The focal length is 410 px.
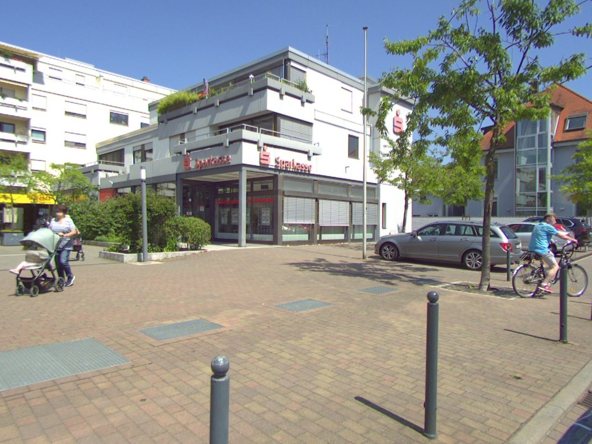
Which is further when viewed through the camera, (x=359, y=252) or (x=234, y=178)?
(x=234, y=178)

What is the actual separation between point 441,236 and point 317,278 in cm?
554

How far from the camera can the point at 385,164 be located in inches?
684

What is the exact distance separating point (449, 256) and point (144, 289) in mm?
9682

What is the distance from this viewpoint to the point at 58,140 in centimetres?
3443

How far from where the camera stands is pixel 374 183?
25.7 m

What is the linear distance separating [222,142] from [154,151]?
980 cm

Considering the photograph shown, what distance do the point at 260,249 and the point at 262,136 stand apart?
5.02m

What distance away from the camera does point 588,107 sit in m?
32.6

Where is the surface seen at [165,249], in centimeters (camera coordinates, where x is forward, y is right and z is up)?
(1456, -477, -98)

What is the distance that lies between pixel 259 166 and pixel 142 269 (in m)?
8.75

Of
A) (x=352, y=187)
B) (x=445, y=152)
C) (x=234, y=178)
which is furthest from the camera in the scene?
(x=352, y=187)

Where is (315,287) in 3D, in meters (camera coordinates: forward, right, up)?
(8.58, 0.39, -1.32)

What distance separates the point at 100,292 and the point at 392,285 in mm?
6143

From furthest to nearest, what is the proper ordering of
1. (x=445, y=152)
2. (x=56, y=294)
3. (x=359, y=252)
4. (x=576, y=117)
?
(x=576, y=117)
(x=445, y=152)
(x=359, y=252)
(x=56, y=294)

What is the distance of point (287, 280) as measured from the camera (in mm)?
9476

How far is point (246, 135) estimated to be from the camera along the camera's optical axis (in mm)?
17384

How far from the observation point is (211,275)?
9.70 metres

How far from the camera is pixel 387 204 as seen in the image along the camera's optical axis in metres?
26.3

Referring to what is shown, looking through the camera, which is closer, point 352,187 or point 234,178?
point 234,178

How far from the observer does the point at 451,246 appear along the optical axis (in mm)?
13686

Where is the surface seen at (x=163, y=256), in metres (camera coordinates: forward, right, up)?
(13.94, -4.63, -1.15)

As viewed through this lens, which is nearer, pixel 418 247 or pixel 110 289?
pixel 110 289
